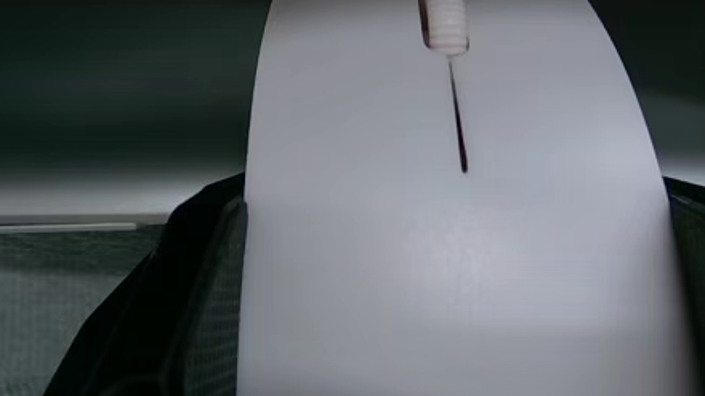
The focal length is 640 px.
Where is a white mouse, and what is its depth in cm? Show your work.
Pixel: (465, 339)
Opposite edges: (249, 228), (670, 228)
Size in pixels = 670 - 249 = 421 px
Actual size ≈ 5.3 cm
Distance from the camera = focal length · actual size / size in pixels = 640 · 5.3 / 421 = 8.1 cm
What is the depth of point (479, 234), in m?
0.081
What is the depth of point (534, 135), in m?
0.088
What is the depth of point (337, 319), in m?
0.076
